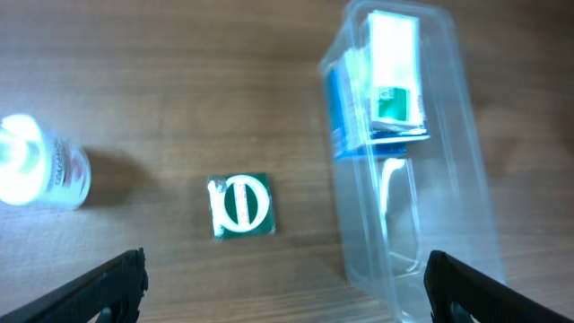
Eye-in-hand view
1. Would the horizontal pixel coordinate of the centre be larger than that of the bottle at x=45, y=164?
Yes.
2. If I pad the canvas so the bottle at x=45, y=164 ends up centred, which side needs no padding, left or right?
Right.
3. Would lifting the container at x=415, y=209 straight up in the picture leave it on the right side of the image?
Yes.
